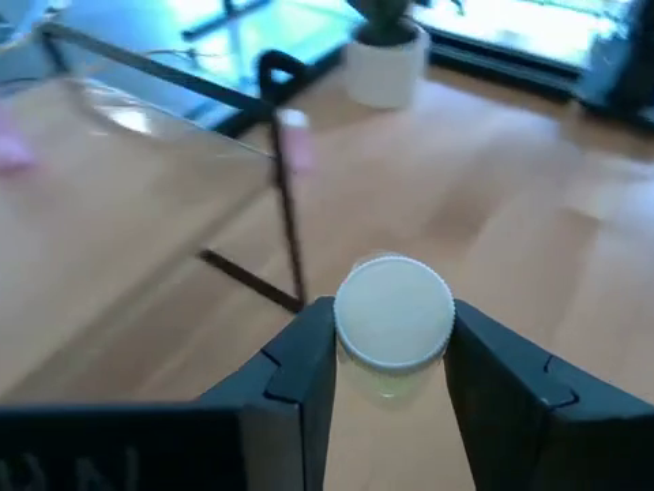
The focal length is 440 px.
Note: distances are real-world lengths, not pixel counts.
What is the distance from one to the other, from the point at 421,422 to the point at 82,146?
10.71 inches

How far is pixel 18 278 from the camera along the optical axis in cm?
19.9

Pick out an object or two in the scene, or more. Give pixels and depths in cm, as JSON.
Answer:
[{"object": "white-capped bottle", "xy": [391, 317], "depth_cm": 9.5}]

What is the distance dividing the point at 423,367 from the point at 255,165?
0.579 feet

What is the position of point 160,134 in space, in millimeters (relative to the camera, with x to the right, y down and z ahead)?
(-100, -66, 270)

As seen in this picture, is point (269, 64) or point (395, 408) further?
point (269, 64)

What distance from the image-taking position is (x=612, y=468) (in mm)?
43

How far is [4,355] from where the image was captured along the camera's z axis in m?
0.173

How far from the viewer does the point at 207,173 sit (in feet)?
0.794

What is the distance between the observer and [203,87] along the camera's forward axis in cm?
24.0

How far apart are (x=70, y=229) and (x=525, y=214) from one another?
37.4cm

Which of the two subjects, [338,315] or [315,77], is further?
[315,77]

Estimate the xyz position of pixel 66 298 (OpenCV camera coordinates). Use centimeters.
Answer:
(-11.0, 2.2, 19.0)

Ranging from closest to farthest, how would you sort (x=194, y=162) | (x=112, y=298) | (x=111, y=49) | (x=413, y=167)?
1. (x=112, y=298)
2. (x=194, y=162)
3. (x=111, y=49)
4. (x=413, y=167)

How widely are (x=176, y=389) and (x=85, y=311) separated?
151mm

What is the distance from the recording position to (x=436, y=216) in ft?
1.381

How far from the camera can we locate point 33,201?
233 mm

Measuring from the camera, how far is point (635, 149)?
478 mm
